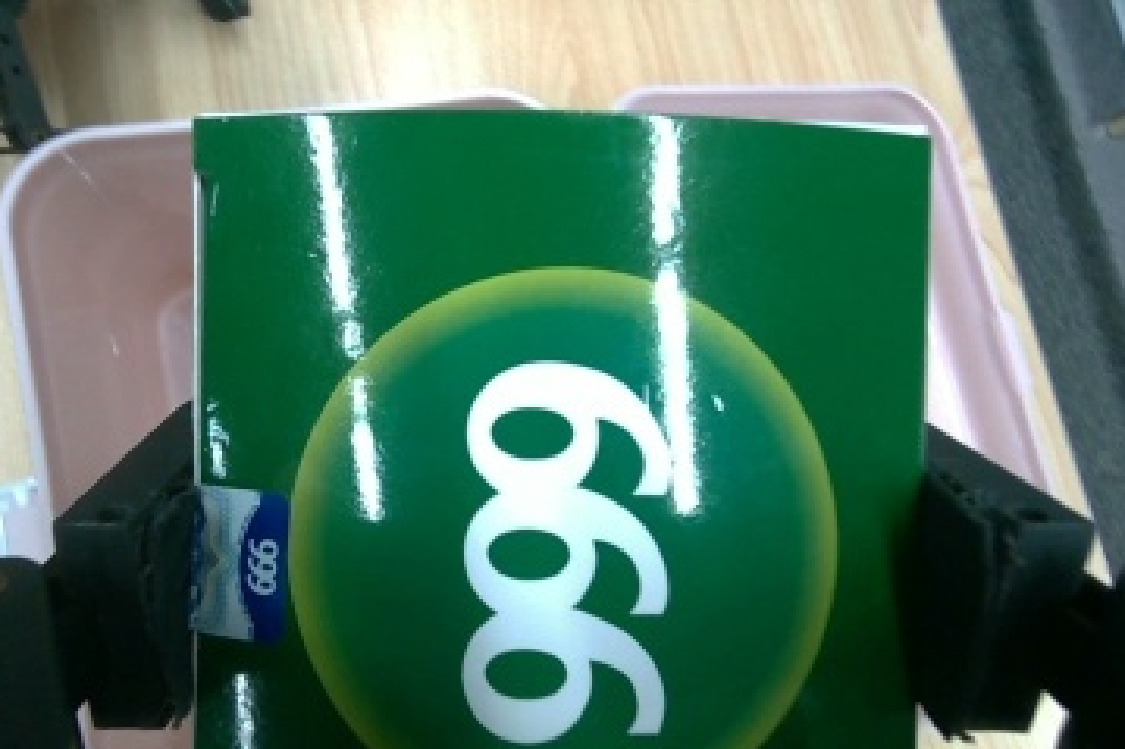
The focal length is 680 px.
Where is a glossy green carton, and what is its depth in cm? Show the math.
Position in the image: (562, 355)
Endpoints: (198, 432), (919, 432)
Size in the image = 919 - 198 = 721 px
True size ≈ 7.7 cm
Distance from the camera = focal length * true size / size in the image = 680 * 7.7 / 721 = 7.3 cm
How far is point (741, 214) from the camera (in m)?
0.071
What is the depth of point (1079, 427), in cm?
107.9
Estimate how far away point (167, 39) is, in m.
0.319
